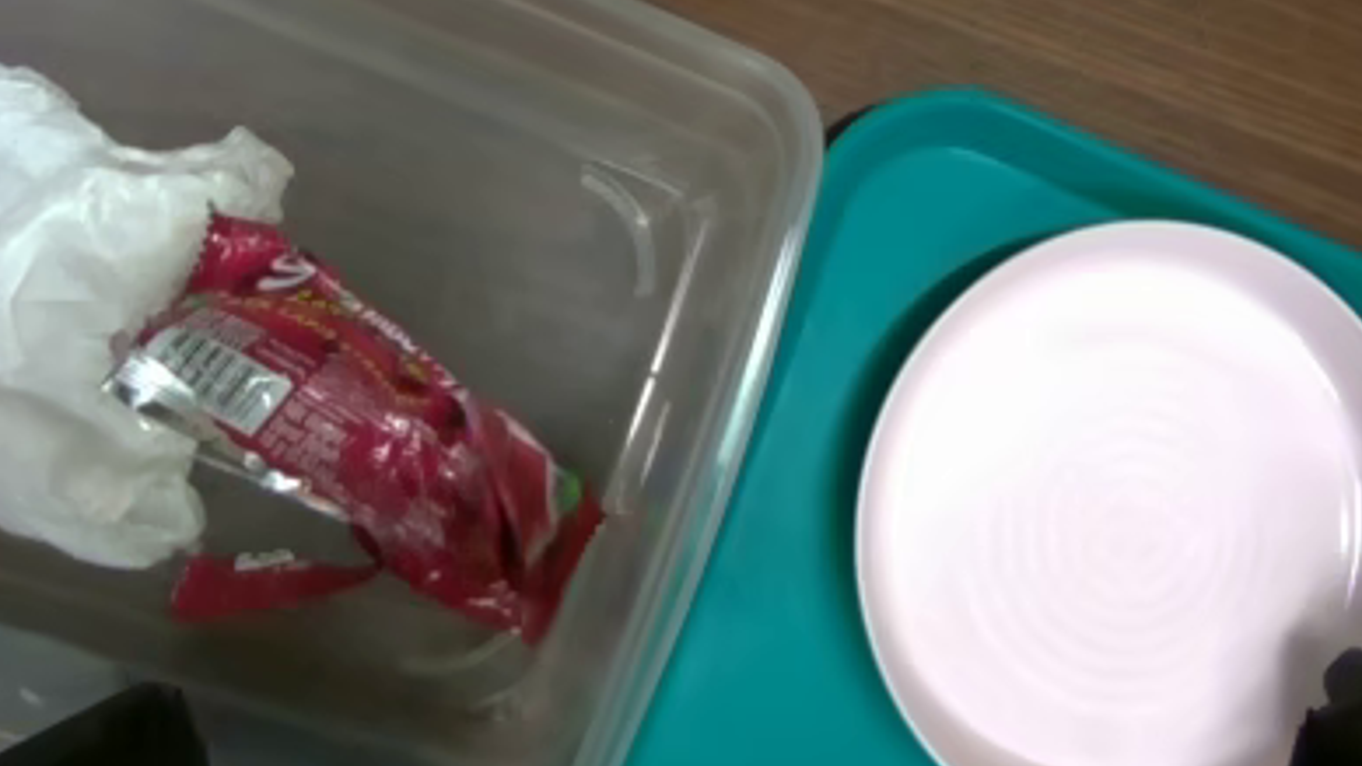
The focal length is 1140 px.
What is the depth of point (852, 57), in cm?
34.7
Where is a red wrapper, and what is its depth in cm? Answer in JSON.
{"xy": [292, 376], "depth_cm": 25.2}
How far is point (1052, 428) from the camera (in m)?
0.346
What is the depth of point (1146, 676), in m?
0.348
